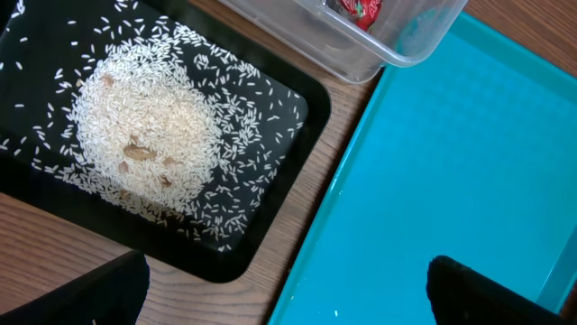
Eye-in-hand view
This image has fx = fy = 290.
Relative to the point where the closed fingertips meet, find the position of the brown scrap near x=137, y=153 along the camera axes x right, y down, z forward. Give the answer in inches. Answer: (-5.1, -1.7, 6.2)
